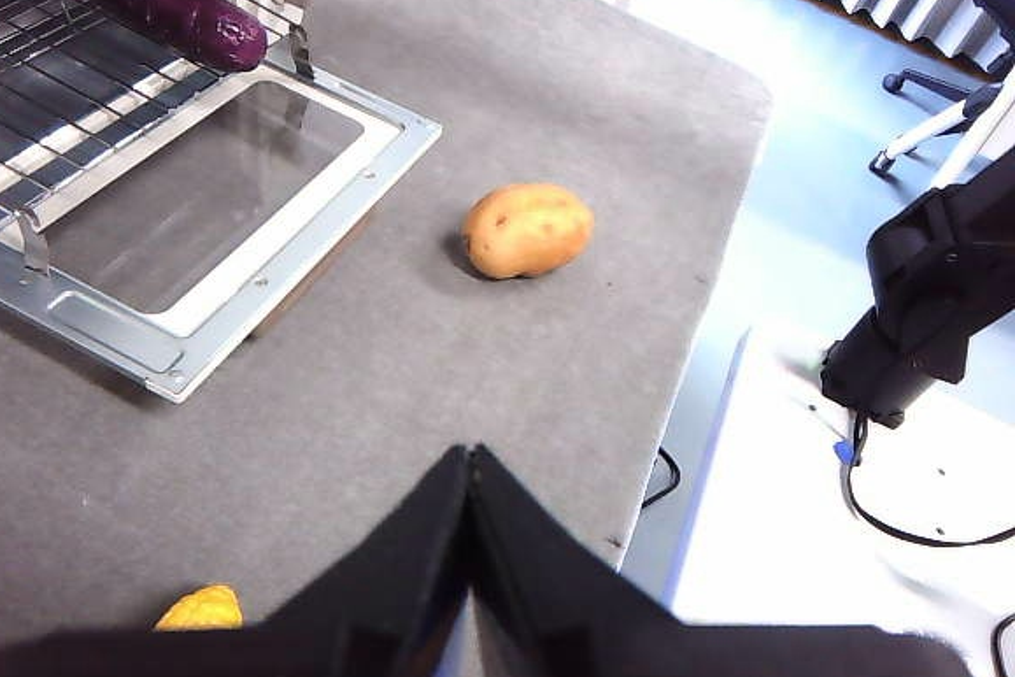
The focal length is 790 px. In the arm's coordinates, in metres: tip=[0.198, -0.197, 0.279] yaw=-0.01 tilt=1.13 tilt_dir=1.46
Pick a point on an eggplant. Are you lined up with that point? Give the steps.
Eggplant: at (158, 2)
Spot straight below the gripper: below the image
Gap right in the image ~ -0.154 m
Gap up in the image ~ 0.390 m
Image right, in the arm's axes = (cos(yaw), sin(yaw)) = (cos(-0.01), sin(-0.01)) = (1.000, -0.010)
Image up, in the arm's axes = (-sin(yaw), cos(yaw)) = (0.010, 1.000)
Move = gap right * image right + gap up * image up = -0.154 * (1.000, -0.010) + 0.390 * (0.010, 1.000) = (-0.150, 0.392) m
Target = tip + move = (0.198, -0.197) + (-0.150, 0.392) = (0.048, 0.195) m
Length of the move = sqrt((-0.150)**2 + 0.392**2) = 0.420 m
Lined up (within 0.02 m)? 0.420 >= 0.02, so no
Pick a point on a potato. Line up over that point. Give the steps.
Potato: at (528, 228)
Spot straight below the gripper: below the image
Gap right in the image ~ 0.087 m
Gap up in the image ~ 0.335 m
Image right, in the arm's axes = (cos(yaw), sin(yaw)) = (cos(-0.01), sin(-0.01)) = (1.000, -0.010)
Image up, in the arm's axes = (-sin(yaw), cos(yaw)) = (0.010, 1.000)
Move = gap right * image right + gap up * image up = 0.087 * (1.000, -0.010) + 0.335 * (0.010, 1.000) = (0.090, 0.334) m
Target = tip + move = (0.198, -0.197) + (0.090, 0.334) = (0.288, 0.137) m
Length of the move = sqrt(0.090**2 + 0.334**2) = 0.346 m
Already lined up (within 0.02 m)? 0.346 >= 0.02, so no
